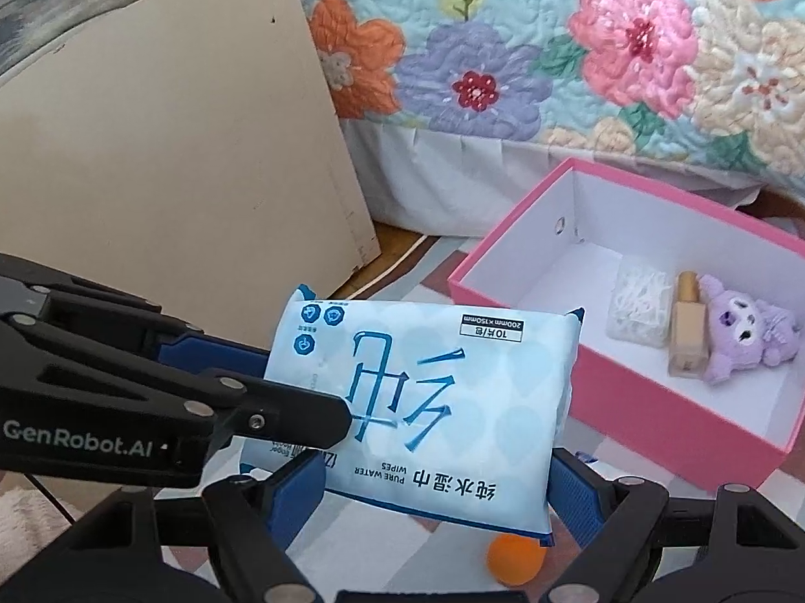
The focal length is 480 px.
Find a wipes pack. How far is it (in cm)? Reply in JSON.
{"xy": [432, 399], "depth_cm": 14.2}
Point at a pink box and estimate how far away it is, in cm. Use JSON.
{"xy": [632, 412], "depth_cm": 32.2}
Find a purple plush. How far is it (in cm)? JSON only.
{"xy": [742, 328], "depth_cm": 36.1}
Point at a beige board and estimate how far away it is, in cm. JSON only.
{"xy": [147, 173], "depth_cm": 32.6}
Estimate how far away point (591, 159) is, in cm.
45.9
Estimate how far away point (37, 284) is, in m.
0.12
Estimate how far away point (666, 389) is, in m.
0.28
